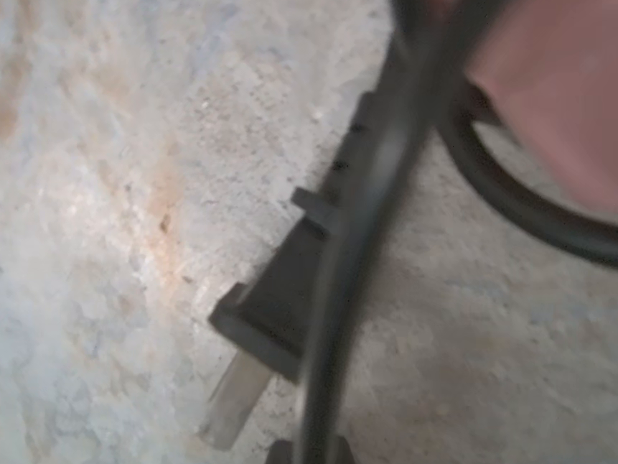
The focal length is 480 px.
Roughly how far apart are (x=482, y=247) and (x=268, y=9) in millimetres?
58

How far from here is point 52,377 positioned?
4.31 inches

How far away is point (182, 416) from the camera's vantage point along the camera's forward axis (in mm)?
107

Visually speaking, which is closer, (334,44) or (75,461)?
(334,44)

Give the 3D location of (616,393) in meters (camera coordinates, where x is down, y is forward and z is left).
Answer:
(0.028, 0.094, -0.058)

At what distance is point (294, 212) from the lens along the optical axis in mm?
95

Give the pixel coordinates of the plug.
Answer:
[272, 309]

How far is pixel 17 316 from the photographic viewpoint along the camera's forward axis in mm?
108

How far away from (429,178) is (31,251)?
0.085 m

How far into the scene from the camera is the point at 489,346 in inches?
3.73

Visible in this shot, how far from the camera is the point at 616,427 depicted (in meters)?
0.095

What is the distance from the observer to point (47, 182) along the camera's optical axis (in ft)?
0.332

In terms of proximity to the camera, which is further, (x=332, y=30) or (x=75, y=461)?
(x=75, y=461)

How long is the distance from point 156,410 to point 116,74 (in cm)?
6.6

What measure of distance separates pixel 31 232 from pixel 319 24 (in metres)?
0.073

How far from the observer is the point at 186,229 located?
0.325 feet

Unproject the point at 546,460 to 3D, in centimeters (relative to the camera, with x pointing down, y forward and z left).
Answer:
(4.0, 9.8, -4.6)
